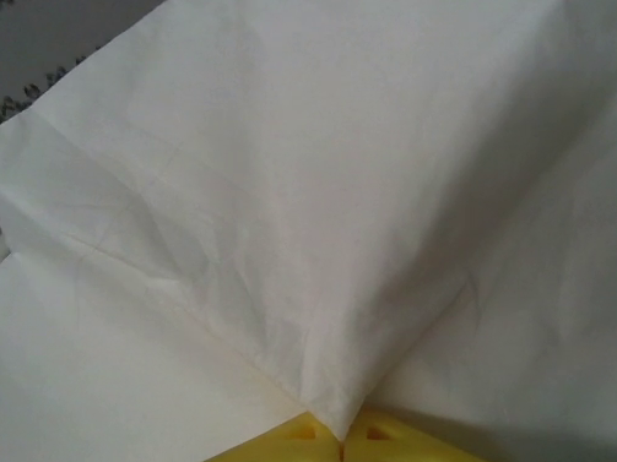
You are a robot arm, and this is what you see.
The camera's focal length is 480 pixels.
camera depth of the surface at x=298, y=139 ... 11.8 cm
farther item, the surface at x=268, y=81 vs the surface at x=461, y=376 ... the surface at x=268, y=81
sensor-to-surface at x=217, y=369 distance ... 10.8 cm
sensor-to-surface at x=272, y=329 distance ... 9.9 cm
